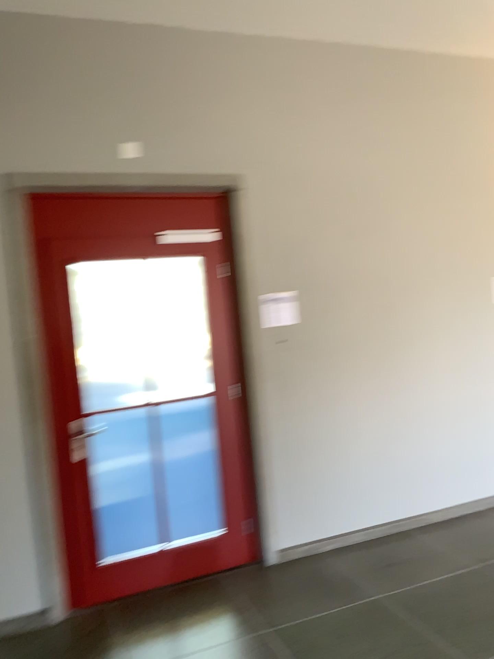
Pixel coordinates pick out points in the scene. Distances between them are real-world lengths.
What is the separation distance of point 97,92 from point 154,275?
1.09 m

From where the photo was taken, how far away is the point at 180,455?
133 inches

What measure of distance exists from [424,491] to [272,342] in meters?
1.59

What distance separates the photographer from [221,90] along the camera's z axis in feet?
11.2

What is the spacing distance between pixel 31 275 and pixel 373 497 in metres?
2.63

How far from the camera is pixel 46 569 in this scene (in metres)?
3.05

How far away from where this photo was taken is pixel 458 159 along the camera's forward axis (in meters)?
4.04

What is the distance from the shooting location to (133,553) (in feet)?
10.7

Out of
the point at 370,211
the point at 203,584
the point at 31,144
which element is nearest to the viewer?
the point at 31,144

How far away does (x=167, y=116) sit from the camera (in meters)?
3.31

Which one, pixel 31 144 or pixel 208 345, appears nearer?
pixel 31 144

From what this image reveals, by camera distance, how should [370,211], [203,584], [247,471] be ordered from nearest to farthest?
[203,584]
[247,471]
[370,211]

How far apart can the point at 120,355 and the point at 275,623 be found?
1.66 metres

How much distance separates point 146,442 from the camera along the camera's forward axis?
130 inches

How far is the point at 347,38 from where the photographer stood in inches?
145

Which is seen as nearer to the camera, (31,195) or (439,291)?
(31,195)

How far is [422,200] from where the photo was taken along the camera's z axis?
12.9 feet

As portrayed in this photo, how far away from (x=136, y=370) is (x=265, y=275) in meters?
1.00

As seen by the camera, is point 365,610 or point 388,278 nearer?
point 365,610

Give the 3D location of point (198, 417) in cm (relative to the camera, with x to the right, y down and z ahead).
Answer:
(-30, 59, 342)

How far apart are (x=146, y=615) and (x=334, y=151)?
3.03m

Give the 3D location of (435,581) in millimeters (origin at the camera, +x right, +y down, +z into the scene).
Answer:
(1043, 1431, 3035)

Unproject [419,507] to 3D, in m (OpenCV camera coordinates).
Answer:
(1.23, 1.31, 3.89)
